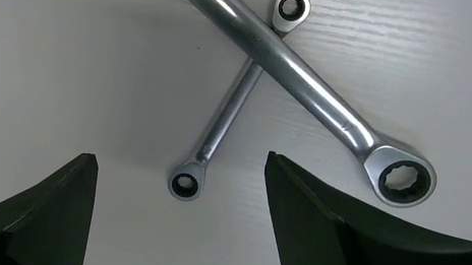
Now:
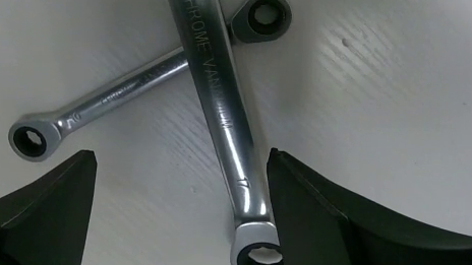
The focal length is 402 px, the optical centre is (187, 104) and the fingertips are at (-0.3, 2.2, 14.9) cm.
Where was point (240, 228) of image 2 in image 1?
[367, 163]
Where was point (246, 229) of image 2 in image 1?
[372, 161]
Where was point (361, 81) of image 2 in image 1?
[383, 12]
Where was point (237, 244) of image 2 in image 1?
[372, 178]
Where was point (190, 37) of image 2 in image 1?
[252, 47]
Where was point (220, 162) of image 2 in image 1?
[321, 123]
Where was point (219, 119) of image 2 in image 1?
[300, 93]
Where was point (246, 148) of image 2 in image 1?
[333, 100]
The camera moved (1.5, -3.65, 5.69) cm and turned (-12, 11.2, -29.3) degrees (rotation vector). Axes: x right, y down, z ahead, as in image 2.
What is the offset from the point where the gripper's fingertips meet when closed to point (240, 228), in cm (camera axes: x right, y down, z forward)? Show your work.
Match in image 1: (367, 163)
Lens distortion: small
With the camera's turn undone = (367, 163) rotated by (12, -11.2, 29.3) degrees = (252, 136)
Disparity in y = 136 - 228 = -92 px
Pixels from centre = 136 - 104 = 32 px
Depth = (focal length × move down - pixels from centre × move ahead) / disparity = (402 × (-3.65) - 32 × 5.69) / (-92) = (-1467.3 - 182.08) / (-92) = -1649.38 / (-92) = 17.9 cm
Right of the camera = (x - centre x) × depth / focal length = (240 - 187) × 17.9 / 402 = 2.4 cm
Down from the camera = (y - centre y) × depth / focal length = (228 - 104) × 17.9 / 402 = 5.5 cm
Offset = (right, down, depth) - fingertips = (2.4, 5.5, 17.9) - (-0.3, 2.2, 14.9) = (2.7, 3.3, 3.0) cm
Is that point where the fingertips would close? no
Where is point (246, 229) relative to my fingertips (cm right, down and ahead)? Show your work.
Match in image 1: (372, 161)
Lens distortion: small
With the camera's turn undone = (372, 161) rotated by (12, -11.2, 29.3) degrees = (257, 136)
Disparity in y = 136 - 229 = -93 px
Pixels from centre = 136 - 104 = 32 px
Depth = (focal length × move down - pixels from centre × move ahead) / disparity = (402 × (-3.65) - 32 × 5.69) / (-93) = (-1467.3 - 182.08) / (-93) = -1649.38 / (-93) = 17.7 cm
Right of the camera = (x - centre x) × depth / focal length = (246 - 187) × 17.7 / 402 = 2.6 cm
Down from the camera = (y - centre y) × depth / focal length = (229 - 104) × 17.7 / 402 = 5.5 cm
Offset = (right, down, depth) - fingertips = (2.6, 5.5, 17.7) - (-0.3, 2.2, 14.9) = (2.9, 3.3, 2.8) cm
Is that point where the fingertips would close? no
